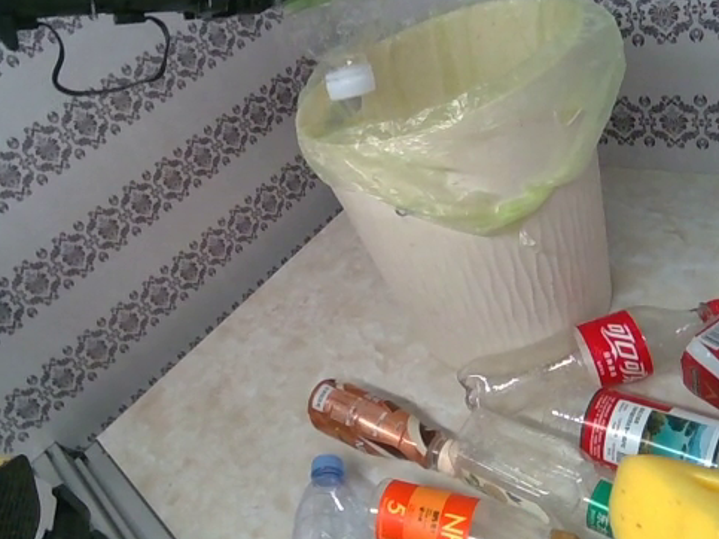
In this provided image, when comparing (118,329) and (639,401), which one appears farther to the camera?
(118,329)

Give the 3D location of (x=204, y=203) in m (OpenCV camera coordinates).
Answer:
(-0.242, -0.103, 0.899)

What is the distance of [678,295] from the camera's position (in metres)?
0.608

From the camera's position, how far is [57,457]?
78.5cm

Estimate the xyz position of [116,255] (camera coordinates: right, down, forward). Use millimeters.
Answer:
(-350, -20, 822)

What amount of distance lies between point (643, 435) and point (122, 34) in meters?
0.759

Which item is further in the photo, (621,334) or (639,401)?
(621,334)

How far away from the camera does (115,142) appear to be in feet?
2.582

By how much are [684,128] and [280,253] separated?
0.620 metres

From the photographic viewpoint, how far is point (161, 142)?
2.730ft

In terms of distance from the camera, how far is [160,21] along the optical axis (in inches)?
29.37

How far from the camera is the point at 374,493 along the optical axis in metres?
0.512

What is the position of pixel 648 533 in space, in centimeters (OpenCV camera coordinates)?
(4.2, 3.8, 8.8)

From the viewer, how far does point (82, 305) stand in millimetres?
803

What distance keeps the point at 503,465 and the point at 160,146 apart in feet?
2.064

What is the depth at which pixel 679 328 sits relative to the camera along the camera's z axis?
0.526m

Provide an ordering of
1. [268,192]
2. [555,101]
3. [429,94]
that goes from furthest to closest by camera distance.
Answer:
[268,192] → [429,94] → [555,101]

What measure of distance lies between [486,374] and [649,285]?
21.3 centimetres

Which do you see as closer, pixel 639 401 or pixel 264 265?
pixel 639 401

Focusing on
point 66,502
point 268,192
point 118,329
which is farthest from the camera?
point 268,192

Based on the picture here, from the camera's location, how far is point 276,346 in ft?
2.599

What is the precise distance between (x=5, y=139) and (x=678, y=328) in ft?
2.511

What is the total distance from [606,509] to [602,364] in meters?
0.135
